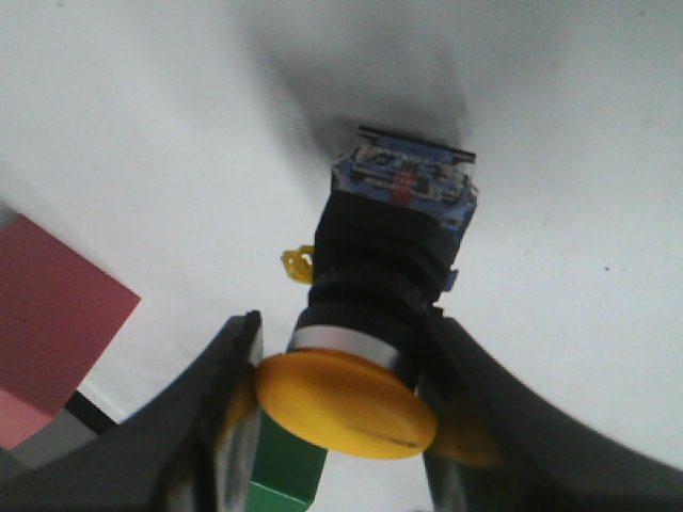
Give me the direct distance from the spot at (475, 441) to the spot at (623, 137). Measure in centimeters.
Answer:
8.8 cm
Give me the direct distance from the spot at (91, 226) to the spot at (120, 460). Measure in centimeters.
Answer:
17.2 cm
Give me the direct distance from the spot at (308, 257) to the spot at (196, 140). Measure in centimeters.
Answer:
5.3 cm
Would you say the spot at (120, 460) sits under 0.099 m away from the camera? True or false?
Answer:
true
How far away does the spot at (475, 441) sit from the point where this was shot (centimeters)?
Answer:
The spot at (475, 441) sits about 8.2 cm away.
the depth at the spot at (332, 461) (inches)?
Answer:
The depth is 11.6 in.
